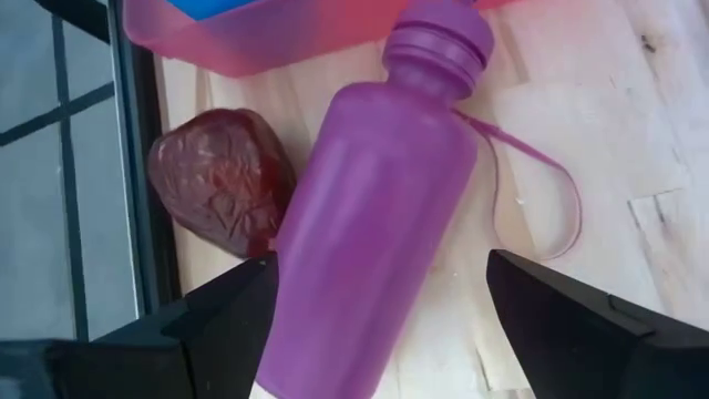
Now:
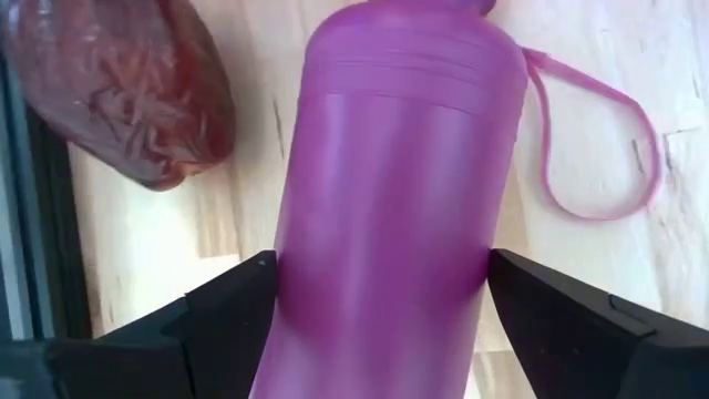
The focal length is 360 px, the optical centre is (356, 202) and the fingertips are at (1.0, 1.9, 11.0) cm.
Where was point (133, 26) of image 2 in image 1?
[234, 150]
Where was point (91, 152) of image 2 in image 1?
[206, 238]
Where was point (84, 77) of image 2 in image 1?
[204, 188]
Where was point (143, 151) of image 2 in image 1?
[241, 233]
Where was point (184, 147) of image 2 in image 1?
[269, 228]
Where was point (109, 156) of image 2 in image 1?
[218, 239]
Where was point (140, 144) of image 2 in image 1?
[239, 229]
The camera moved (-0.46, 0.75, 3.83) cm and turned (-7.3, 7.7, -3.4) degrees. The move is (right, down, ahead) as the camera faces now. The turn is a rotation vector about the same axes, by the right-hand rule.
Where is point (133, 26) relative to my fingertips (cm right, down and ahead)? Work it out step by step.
Match in image 1: (234, 150)
Lens distortion: small
Without the rotation = (234, 150) rotated by (7.3, -7.7, 3.4) degrees = (178, 88)
Shift in y = 88 - 26 = 62 px
Pixels from centre = 88 - 202 = -114 px
Depth = (focal length * move down - pixels from centre * move ahead) / shift = (360 * 0.75 - (-114) * 3.83) / 62 = (270 - (-436.62)) / 62 = 706.62 / 62 = 11.4 cm
Right of the camera: about -7.2 cm
Down from the camera: about -5.7 cm
From the fingertips = (right, down, depth) - fingertips = (-7.2, -5.7, 11.4) - (1.0, 1.9, 11.0) = (-8.2, -7.6, 0.4) cm
Between the fingers? no
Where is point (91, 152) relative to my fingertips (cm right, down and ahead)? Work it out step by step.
Match in image 1: (206, 238)
Lens distortion: small
Without the rotation = (206, 238) rotated by (7.3, -7.7, 3.4) degrees = (145, 182)
Shift in x = 145 - 91 = 54 px
Pixels from centre = 145 - 356 = -211 px
Depth = (focal length * move right - pixels from centre * move ahead) / shift = (360 * (-0.46) - (-211) * 3.83) / 54 = (-165.6 - (-808.13)) / 54 = 642.53 / 54 = 11.9 cm
Right of the camera = (x - centre x) * depth / focal length = (91 - 356) * 11.9 / 360 = -8.8 cm
Down from the camera = (y - centre y) * depth / focal length = (152 - 202) * 11.9 / 360 = -1.7 cm
From the fingertips = (right, down, depth) - fingertips = (-8.8, -1.7, 11.9) - (1.0, 1.9, 11.0) = (-9.8, -3.6, 0.9) cm
Between the fingers? no
